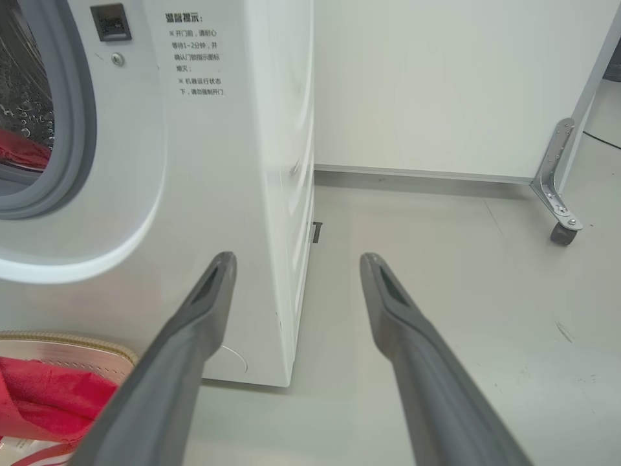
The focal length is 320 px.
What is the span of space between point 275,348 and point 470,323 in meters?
0.354

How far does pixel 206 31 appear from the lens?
0.596 feet

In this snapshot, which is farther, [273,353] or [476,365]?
[476,365]

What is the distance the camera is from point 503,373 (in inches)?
18.12

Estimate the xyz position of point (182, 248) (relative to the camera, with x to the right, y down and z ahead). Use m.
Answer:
(-0.115, 0.014, 0.273)

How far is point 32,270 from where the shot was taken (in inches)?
12.12

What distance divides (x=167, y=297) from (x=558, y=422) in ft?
1.674

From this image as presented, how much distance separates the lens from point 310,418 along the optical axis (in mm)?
402

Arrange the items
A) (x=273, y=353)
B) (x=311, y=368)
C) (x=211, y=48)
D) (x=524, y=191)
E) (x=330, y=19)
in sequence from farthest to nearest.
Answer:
(x=524, y=191), (x=330, y=19), (x=311, y=368), (x=273, y=353), (x=211, y=48)

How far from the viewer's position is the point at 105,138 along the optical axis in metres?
0.237

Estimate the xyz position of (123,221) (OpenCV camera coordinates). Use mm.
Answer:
(-173, -11, 279)

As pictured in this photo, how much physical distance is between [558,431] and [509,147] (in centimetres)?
58.6

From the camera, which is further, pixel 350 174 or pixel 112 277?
pixel 350 174

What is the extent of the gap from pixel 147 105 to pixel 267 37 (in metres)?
0.095

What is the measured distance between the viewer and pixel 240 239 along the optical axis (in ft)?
0.864

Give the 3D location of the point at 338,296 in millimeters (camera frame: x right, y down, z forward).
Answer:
(50, 116, 582)

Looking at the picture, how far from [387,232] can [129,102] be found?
0.612 m

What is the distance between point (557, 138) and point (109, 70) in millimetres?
857

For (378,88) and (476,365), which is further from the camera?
(378,88)

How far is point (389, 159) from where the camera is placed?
0.796 m

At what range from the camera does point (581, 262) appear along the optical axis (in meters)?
0.656

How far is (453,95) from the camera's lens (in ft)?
2.316

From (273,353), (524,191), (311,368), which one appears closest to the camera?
(273,353)
